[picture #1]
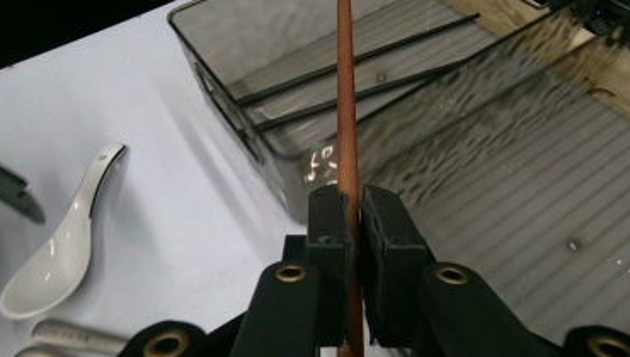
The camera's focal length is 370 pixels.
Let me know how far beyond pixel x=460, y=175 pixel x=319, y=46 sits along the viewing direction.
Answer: about 0.083 metres
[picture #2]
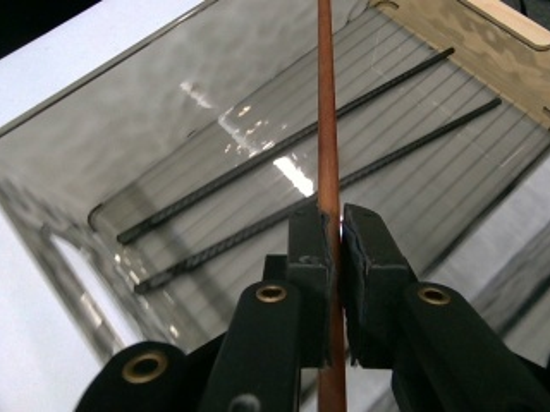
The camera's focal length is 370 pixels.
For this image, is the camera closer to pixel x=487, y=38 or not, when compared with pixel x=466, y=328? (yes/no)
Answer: no
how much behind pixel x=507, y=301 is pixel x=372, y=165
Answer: about 0.032 metres
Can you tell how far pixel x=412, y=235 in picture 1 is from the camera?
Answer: about 0.076 metres
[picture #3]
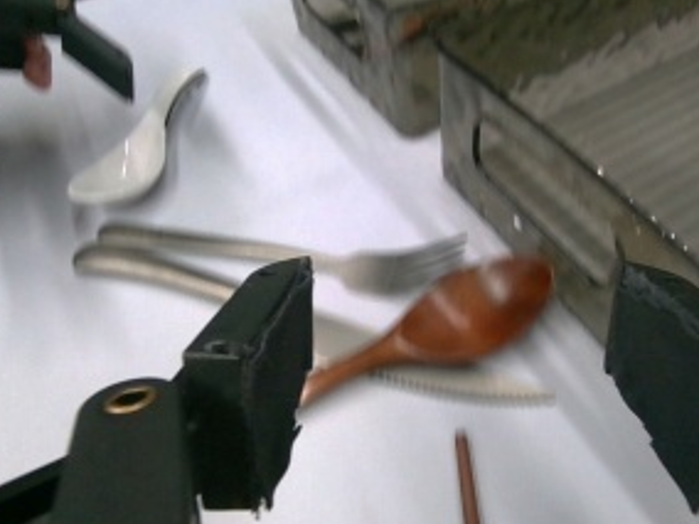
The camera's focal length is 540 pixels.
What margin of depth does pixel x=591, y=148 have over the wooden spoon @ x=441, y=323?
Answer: about 0.058 metres
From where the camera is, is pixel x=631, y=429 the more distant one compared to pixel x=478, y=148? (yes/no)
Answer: no
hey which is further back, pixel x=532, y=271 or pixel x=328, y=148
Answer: pixel x=328, y=148
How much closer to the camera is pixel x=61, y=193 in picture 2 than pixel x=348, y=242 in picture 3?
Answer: 0.063 metres
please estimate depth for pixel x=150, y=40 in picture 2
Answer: about 0.174 metres
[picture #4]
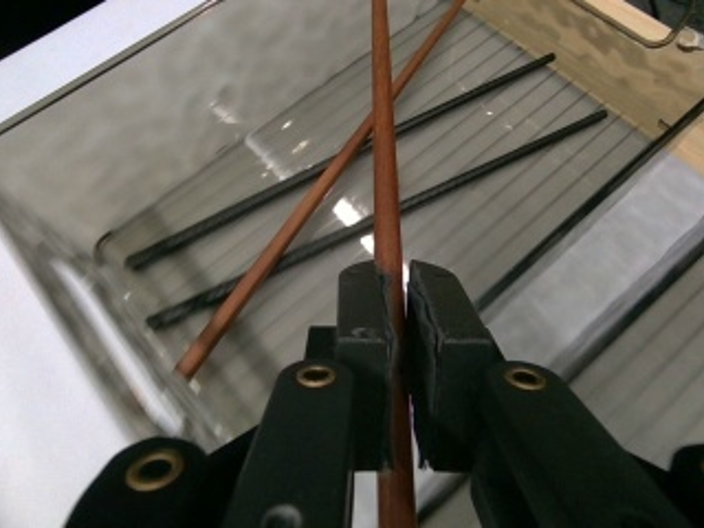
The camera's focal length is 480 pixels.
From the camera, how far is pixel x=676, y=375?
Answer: about 0.191 metres
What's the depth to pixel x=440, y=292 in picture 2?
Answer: about 0.069 metres
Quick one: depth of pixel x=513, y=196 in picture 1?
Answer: about 0.240 metres
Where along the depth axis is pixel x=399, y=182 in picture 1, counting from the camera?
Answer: about 0.204 metres
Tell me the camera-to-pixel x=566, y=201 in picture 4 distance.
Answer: about 0.222 metres
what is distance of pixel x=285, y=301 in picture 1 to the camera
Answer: about 0.061 metres
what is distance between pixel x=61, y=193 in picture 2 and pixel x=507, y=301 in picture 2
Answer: about 0.235 metres
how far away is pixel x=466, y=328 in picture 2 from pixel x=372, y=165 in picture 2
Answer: about 0.162 metres
